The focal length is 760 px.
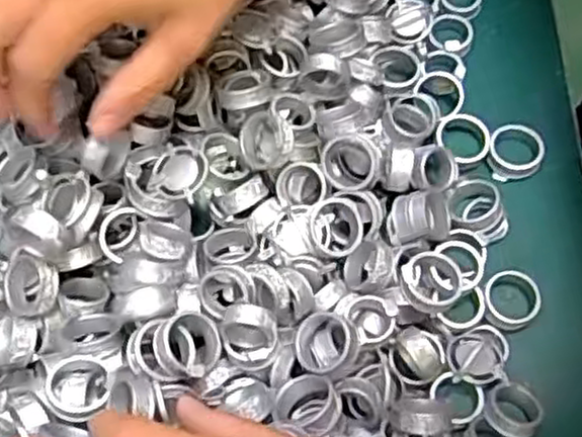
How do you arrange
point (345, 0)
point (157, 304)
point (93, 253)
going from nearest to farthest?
point (157, 304)
point (93, 253)
point (345, 0)

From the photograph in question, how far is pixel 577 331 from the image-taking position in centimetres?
34.8

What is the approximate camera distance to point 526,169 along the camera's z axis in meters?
0.376

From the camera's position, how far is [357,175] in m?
0.369

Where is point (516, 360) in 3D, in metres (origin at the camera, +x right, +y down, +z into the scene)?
(0.104, 0.065, 0.341)

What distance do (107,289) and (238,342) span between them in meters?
0.077

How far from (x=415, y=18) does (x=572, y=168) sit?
0.116 m

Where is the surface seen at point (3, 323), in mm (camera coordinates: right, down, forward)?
(-128, 47, 350)

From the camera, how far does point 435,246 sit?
34.9 cm

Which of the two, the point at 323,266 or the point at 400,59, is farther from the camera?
the point at 400,59

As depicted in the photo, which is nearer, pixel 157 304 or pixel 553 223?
pixel 157 304

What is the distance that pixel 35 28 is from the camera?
29.8cm

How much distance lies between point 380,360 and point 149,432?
110 mm

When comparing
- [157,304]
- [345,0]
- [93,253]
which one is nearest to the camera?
[157,304]

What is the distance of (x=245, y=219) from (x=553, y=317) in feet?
0.500

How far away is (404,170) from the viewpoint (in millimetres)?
355

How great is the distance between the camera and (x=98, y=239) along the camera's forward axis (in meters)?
0.348

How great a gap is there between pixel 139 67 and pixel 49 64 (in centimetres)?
3.3

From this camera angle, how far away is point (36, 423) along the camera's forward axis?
0.308m

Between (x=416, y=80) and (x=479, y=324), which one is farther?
(x=416, y=80)

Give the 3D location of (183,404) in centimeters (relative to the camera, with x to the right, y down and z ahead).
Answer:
(-4.0, 6.9, 28.4)

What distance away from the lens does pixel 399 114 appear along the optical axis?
0.383 meters

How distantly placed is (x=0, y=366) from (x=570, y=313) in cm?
26.0
